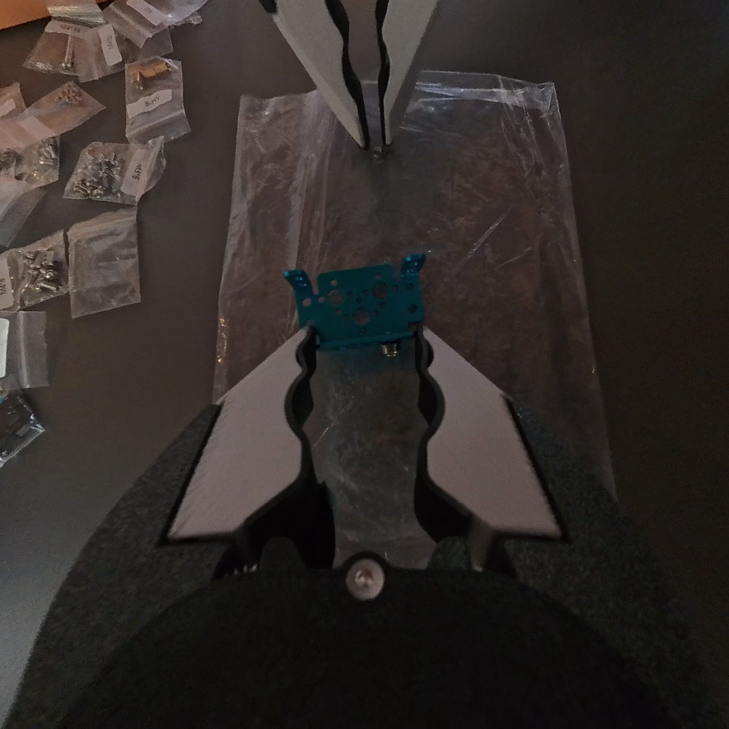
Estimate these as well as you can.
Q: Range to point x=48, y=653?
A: It's about 4.8cm away.
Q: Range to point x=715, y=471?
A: It's about 13.1cm away.
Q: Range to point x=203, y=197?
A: It's about 18.9cm away.
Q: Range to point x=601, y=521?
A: It's about 6.3cm away.
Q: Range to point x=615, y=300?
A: It's about 14.8cm away.
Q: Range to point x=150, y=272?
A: It's about 18.4cm away.
